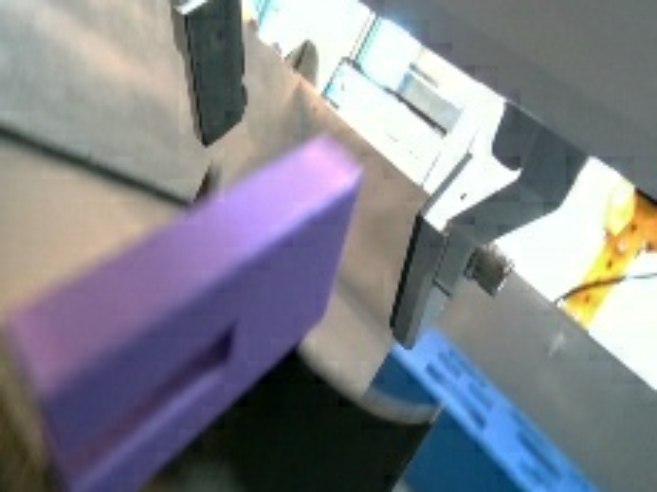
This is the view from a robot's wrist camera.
the block at [129, 359] actual length:
0.097 m
